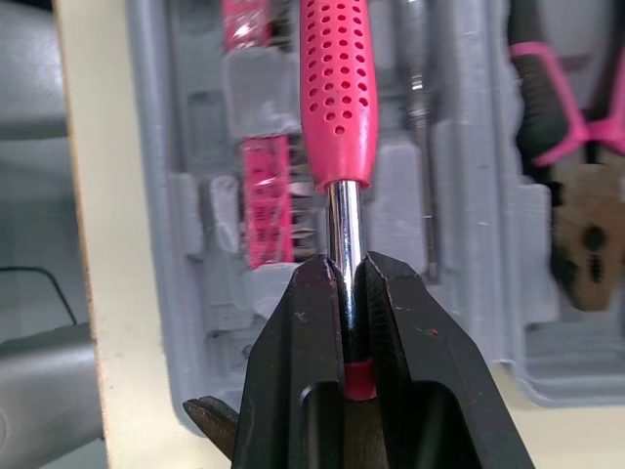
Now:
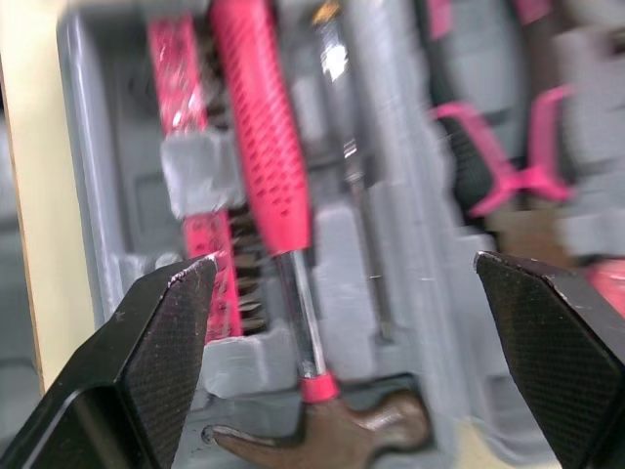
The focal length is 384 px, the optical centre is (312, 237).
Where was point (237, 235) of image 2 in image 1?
[295, 163]
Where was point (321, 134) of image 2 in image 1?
[389, 63]
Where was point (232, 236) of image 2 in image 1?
[290, 163]
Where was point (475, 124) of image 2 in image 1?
[553, 67]
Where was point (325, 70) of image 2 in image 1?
out of view
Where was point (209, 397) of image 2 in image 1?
[254, 318]
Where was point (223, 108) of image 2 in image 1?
[289, 26]
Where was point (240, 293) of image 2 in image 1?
[293, 221]
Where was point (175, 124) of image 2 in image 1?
[237, 39]
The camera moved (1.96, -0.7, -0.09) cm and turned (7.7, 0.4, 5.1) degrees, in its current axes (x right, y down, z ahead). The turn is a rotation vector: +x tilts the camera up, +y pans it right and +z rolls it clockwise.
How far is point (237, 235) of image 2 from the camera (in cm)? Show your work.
Same point in image 1: (295, 163)
Lens distortion: small
With the camera's turn undone = (295, 163) rotated by (-7.7, -0.4, -5.1) degrees = (288, 217)
Shift in x = 288 − 237 = 51 px
Pixels from centre = 288 − 312 = -24 px
Depth = (focal length × move right − pixels from centre × move ahead) ÷ shift = (384 × 1.96 − (-24) × (-0.09)) ÷ 51 = (752.64 − 2.16) ÷ 51 = 750.48 ÷ 51 = 14.7 cm
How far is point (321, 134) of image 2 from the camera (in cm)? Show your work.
Same point in image 1: (389, 63)
Lens distortion: small
With the camera's turn undone = (389, 63) rotated by (-7.7, -0.4, -5.1) degrees = (370, 116)
Shift in x = 370 − 321 = 49 px
Pixels from centre = 370 − 312 = 58 px
Depth = (focal length × move right − pixels from centre × move ahead) ÷ shift = (384 × 1.96 − 58 × (-0.09)) ÷ 49 = (752.64 − (-5.22)) ÷ 49 = 757.86 ÷ 49 = 15.5 cm
